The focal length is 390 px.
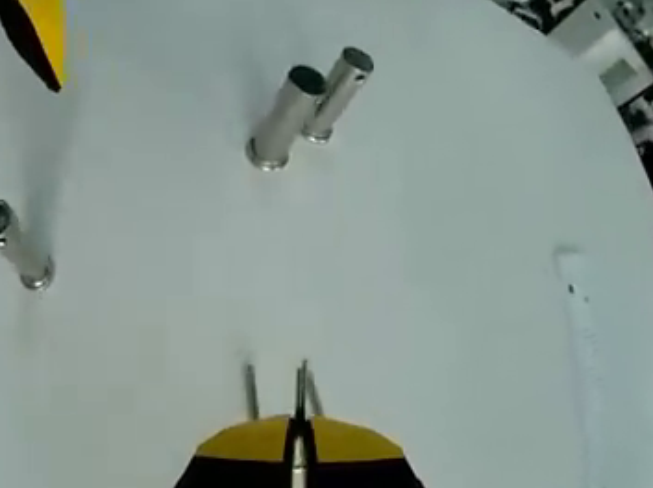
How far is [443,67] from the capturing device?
354mm

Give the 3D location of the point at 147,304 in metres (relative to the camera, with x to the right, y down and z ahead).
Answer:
(-0.082, 0.028, 0.167)

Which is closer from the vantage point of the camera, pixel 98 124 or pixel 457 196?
pixel 98 124

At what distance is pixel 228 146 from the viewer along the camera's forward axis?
21.5 centimetres

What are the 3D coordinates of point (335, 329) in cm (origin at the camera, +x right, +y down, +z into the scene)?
(0.5, 4.5, 20.5)

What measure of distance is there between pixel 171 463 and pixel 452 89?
36.8 cm

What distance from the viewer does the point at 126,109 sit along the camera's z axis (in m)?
0.195

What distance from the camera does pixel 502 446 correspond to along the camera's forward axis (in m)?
0.229

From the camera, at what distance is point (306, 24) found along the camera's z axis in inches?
11.37

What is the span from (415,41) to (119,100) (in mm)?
289

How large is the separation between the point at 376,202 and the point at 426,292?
65mm

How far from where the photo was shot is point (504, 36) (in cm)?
49.0

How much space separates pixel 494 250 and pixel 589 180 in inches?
11.29

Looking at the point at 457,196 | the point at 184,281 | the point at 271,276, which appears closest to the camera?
the point at 184,281

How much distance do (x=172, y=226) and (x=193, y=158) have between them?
0.043 metres

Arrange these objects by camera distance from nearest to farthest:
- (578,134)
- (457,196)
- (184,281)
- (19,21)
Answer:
(19,21)
(184,281)
(457,196)
(578,134)

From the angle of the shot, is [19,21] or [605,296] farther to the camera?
[605,296]

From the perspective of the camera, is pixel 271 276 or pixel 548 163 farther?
pixel 548 163

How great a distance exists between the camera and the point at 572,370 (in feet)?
0.955

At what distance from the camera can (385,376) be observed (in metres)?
0.208

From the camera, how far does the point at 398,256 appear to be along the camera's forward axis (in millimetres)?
241

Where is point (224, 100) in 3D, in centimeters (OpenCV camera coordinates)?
(-6.1, -8.9, 22.6)

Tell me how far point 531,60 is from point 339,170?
47.8cm
